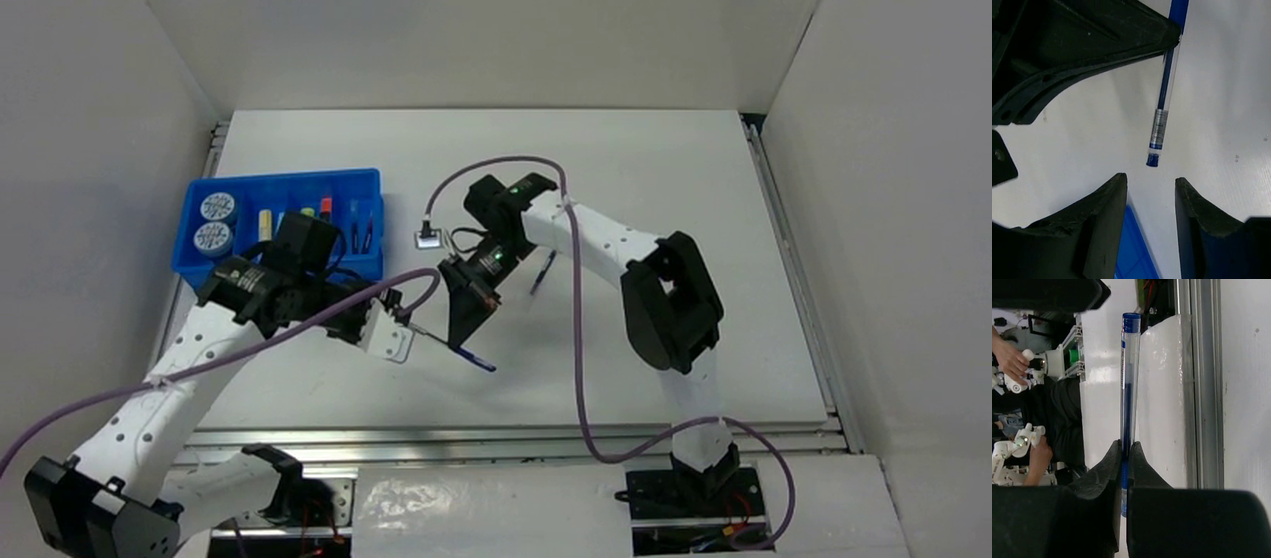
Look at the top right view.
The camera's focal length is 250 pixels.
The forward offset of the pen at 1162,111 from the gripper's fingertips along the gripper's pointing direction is 1.5 inches.
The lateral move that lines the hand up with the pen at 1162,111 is 0.3 inches right.
